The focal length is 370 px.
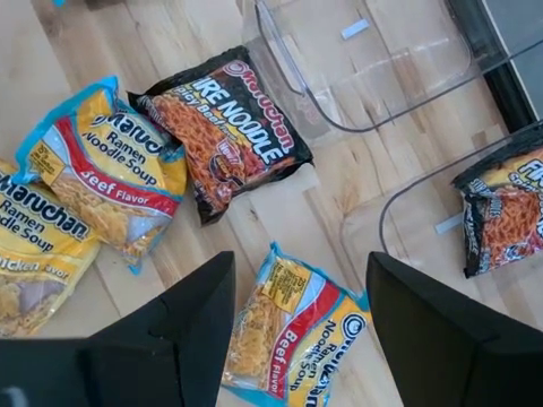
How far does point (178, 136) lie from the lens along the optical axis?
0.300 metres

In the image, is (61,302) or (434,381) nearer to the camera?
(434,381)

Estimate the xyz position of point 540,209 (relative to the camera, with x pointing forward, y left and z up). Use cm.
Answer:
(33.3, -24.4, -0.6)

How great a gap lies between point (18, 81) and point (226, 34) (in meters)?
0.197

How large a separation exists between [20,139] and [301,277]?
0.276 meters

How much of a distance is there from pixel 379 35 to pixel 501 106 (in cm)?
16.4

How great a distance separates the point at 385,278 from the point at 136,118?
26.8 centimetres

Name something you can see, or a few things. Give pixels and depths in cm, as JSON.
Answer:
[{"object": "blue packet", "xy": [292, 328], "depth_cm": 29.9}]

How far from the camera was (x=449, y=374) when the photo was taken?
66 mm

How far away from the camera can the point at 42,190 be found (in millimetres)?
299

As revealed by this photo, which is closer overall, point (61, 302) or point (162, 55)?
point (61, 302)

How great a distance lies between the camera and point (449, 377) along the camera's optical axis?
6.6 cm

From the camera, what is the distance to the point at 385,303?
0.092m

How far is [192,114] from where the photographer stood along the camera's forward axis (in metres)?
0.310

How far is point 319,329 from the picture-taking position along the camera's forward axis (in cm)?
30.0

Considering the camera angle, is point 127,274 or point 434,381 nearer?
point 434,381

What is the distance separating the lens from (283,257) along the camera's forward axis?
311 millimetres

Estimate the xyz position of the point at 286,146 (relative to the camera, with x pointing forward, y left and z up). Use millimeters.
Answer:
(324, -13, 50)
